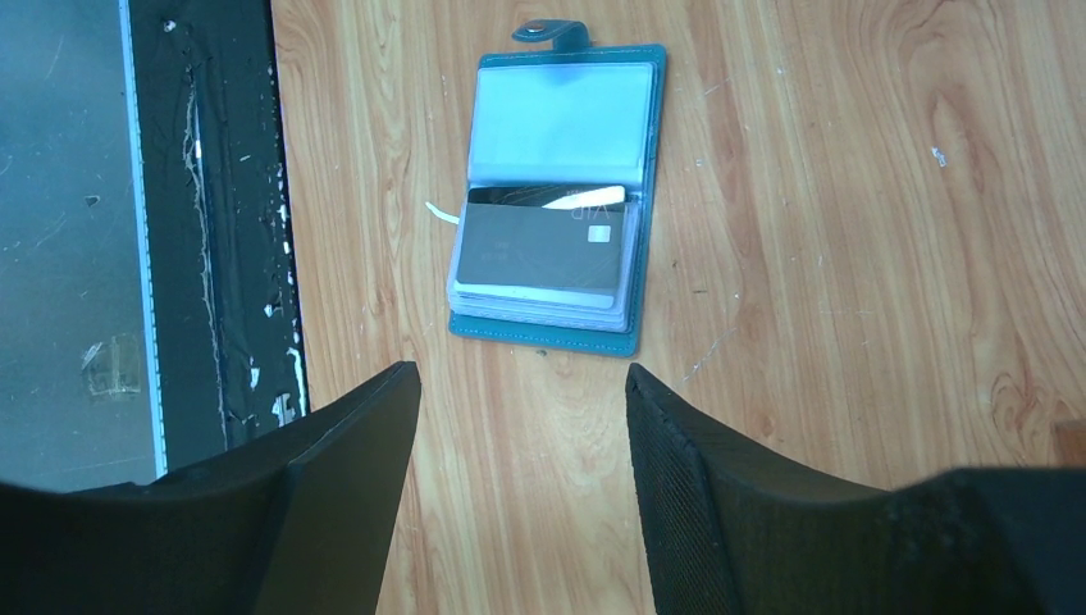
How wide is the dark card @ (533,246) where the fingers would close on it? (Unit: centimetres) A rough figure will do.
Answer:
About 4 cm.
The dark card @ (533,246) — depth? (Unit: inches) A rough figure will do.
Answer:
Estimated at 11 in.
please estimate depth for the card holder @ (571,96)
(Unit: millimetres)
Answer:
About 285 mm.
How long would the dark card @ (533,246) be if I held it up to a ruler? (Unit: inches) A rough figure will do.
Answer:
3 in.
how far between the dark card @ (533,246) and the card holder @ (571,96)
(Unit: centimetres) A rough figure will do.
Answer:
Roughly 8 cm.
